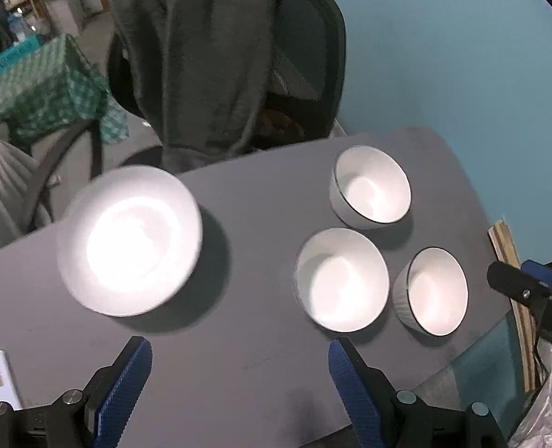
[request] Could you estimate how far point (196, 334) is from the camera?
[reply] 30.0 cm
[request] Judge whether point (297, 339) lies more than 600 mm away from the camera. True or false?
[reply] False
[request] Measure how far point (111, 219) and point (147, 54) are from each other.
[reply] 31.0 cm
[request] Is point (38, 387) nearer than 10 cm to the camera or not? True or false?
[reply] False
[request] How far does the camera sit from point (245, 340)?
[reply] 30.7 cm
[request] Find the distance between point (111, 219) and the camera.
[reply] 31.3 cm
